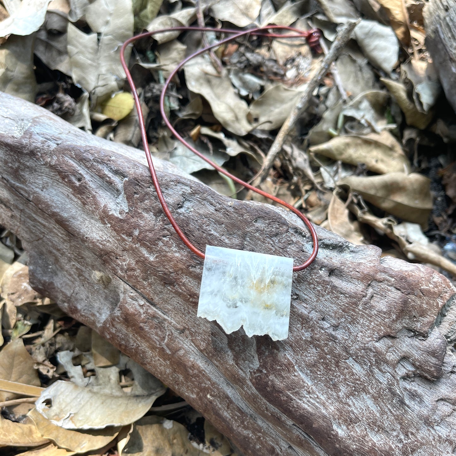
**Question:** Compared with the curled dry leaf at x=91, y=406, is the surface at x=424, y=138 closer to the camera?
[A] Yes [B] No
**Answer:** B

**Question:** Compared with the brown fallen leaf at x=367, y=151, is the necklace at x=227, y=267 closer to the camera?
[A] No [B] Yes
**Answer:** B

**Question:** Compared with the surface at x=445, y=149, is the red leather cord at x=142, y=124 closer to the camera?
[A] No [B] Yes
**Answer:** B

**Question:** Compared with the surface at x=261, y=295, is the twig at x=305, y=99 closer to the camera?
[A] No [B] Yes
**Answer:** A

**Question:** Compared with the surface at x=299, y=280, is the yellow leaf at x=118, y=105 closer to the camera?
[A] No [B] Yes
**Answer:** A

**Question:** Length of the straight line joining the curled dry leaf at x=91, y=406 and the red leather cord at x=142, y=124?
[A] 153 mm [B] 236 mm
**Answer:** A

